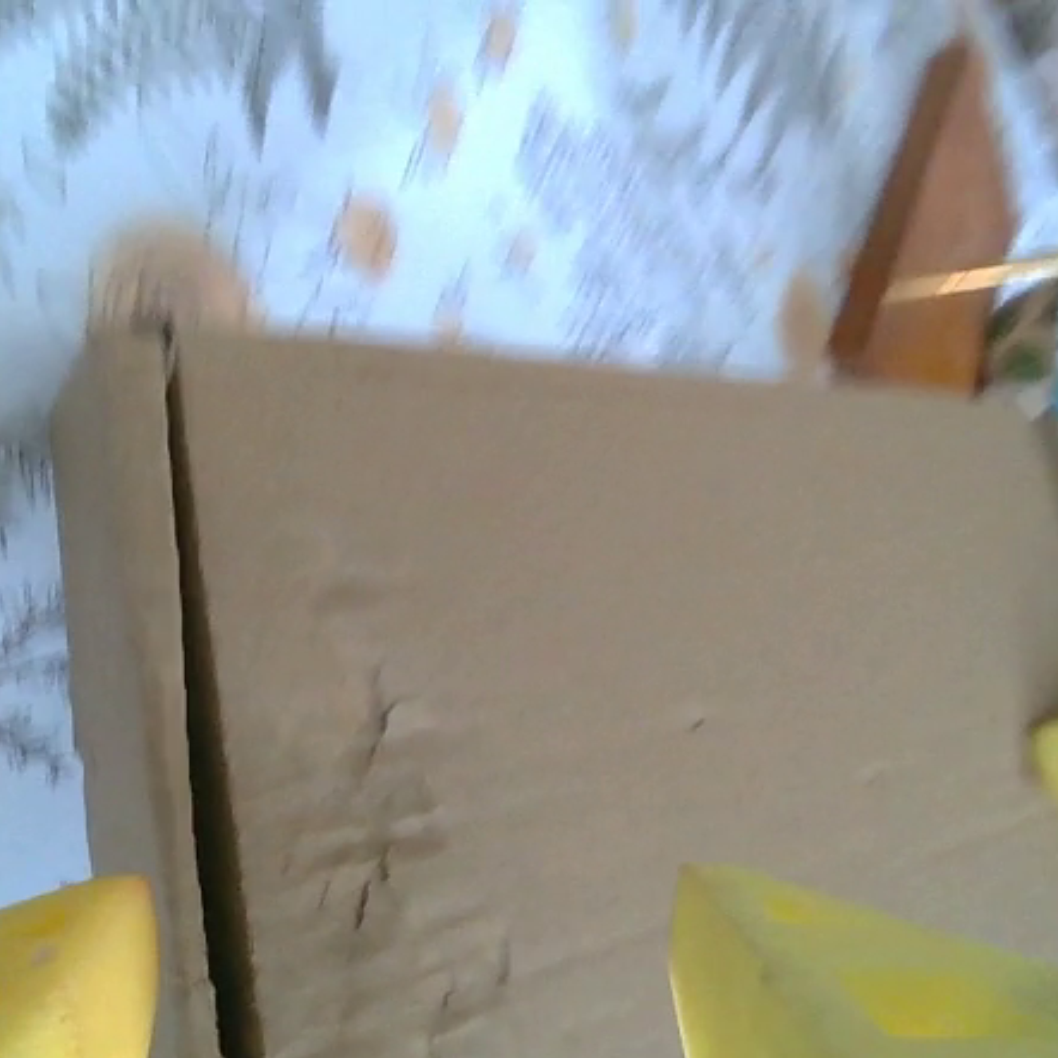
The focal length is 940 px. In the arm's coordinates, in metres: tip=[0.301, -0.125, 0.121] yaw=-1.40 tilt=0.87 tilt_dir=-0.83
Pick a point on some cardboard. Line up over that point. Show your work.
Cardboard: at (472, 645)
Spot straight below the gripper: (191, 833)
Error right in the picture ≈ 0.049 m
Error up in the picture ≈ 0.022 m
Picture right, in the arm's axes = (cos(yaw), sin(yaw)) = (cos(-1.40), sin(-1.40)) = (0.170, -0.985)
Picture up, in the arm's axes = (-sin(yaw), cos(yaw)) = (0.985, 0.170)
Move = error right * picture right + error up * picture up = 0.049 * (0.170, -0.985) + 0.022 * (0.985, 0.170) = (0.030, -0.045) m
Goal = tip + move = (0.301, -0.125) + (0.030, -0.045) = (0.331, -0.170) m
Distance to move = sqrt(0.030^2 + (-0.045)^2) = 0.054 m
Lined up to begin with (within 0.02 m)? 0.054 >= 0.02, so no
